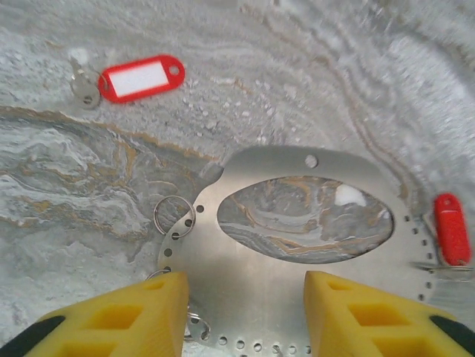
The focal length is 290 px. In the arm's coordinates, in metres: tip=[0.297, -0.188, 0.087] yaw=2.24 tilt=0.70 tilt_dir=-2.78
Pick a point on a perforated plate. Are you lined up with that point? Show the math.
Perforated plate: pixel (246, 291)
Going straight down, the gripper lands at: (213, 269)
Offset right in the image: about 0.018 m
Offset up in the image: about -0.012 m
Image right, in the arm's axes = (cos(yaw), sin(yaw)) = (cos(2.24), sin(2.24)) = (-0.620, 0.784)
Image up, in the arm's axes = (-sin(yaw), cos(yaw)) = (-0.784, -0.620)
Move = offset right * image right + offset up * image up = 0.018 * (-0.620, 0.784) + (-0.012) * (-0.784, -0.620) = (-0.002, 0.022) m
Goal = tip + move = (0.297, -0.188) + (-0.002, 0.022) = (0.295, -0.166) m
Distance to move = sqrt((-0.002)^2 + 0.022^2) = 0.022 m
Lined up (within 0.02 m)? 0.022 >= 0.02, so no
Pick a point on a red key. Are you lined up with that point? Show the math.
Red key: pixel (453, 234)
Going straight down, the gripper lands at: (213, 269)
Offset right in the image: about 0.158 m
Offset up in the image: about 0.019 m
Image right, in the arm's axes = (cos(yaw), sin(yaw)) = (cos(2.24), sin(2.24)) = (-0.620, 0.784)
Image up, in the arm's axes = (-sin(yaw), cos(yaw)) = (-0.784, -0.620)
Move = offset right * image right + offset up * image up = 0.158 * (-0.620, 0.784) + 0.019 * (-0.784, -0.620) = (-0.113, 0.112) m
Goal = tip + move = (0.297, -0.188) + (-0.113, 0.112) = (0.184, -0.076) m
Distance to move = sqrt((-0.113)^2 + 0.112^2) = 0.159 m
Lined up (within 0.02 m)? 0.159 >= 0.02, so no
